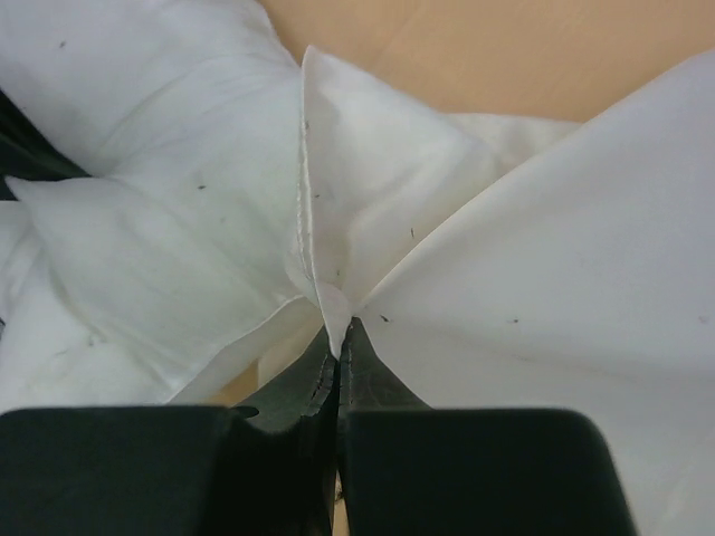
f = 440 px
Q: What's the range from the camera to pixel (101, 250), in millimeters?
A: 212
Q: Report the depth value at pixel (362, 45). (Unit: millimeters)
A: 386
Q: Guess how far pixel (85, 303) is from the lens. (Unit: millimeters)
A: 224
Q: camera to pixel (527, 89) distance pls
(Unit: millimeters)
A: 355
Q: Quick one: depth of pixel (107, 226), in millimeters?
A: 213
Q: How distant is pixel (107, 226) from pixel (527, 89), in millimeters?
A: 320
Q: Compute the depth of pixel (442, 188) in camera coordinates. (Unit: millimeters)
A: 216
